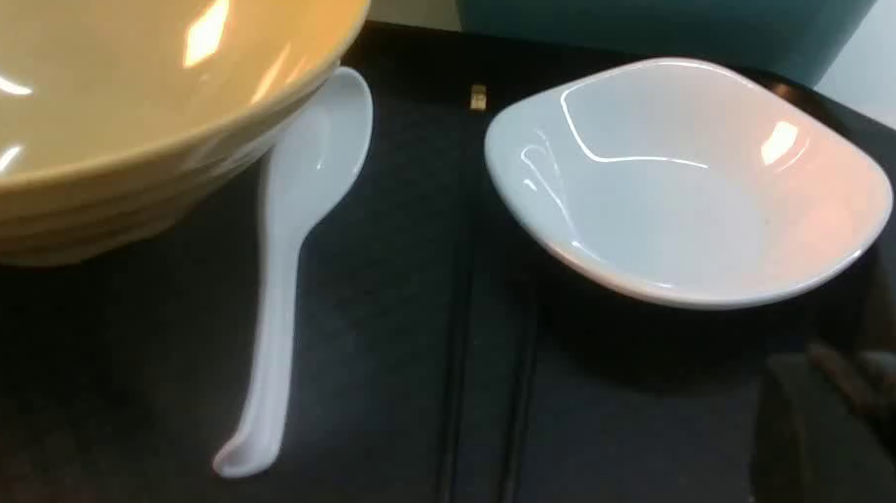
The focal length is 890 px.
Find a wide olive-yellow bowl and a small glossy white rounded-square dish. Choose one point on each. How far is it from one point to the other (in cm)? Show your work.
Wide olive-yellow bowl: pixel (58, 64), depth: about 36.1 cm
Small glossy white rounded-square dish: pixel (686, 191), depth: about 34.6 cm
Offset across the image: about 25.6 cm
Depth offset = 36.1 - 34.6 = 1.5 cm
Straight-line distance = sqrt(offset across the image^2 + depth offset^2) = sqrt(25.6^2 + 1.5^2) = 25.6 cm
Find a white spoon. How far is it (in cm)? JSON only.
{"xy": [293, 230], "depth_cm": 31.9}
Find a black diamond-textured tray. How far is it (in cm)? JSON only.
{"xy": [647, 427], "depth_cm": 27.0}
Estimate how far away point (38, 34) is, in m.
0.360
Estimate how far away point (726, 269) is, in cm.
31.4
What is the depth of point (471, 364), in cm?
28.4
